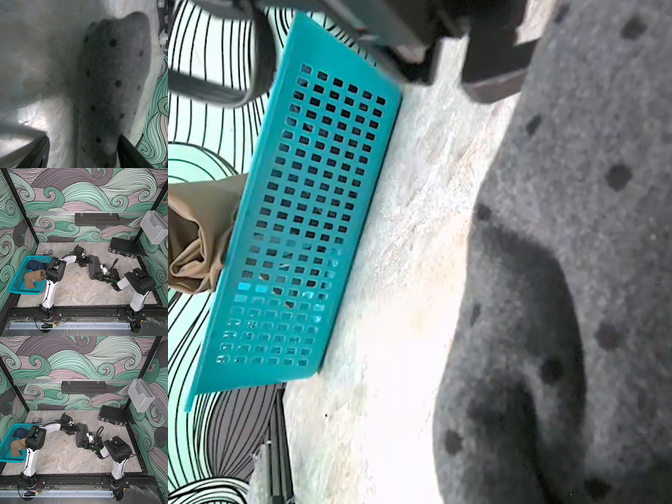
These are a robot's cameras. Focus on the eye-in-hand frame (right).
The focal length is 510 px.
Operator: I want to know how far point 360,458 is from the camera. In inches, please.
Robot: Its depth is about 13.4 inches.
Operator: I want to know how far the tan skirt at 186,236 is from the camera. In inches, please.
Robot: Its depth is about 18.3 inches.
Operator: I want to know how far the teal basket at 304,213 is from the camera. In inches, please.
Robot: Its depth is about 17.7 inches.
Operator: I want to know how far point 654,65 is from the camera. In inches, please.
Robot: Its depth is about 2.8 inches.
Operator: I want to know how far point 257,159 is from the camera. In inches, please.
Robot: Its depth is about 16.6 inches.
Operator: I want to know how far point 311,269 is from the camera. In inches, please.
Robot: Its depth is about 18.4 inches.
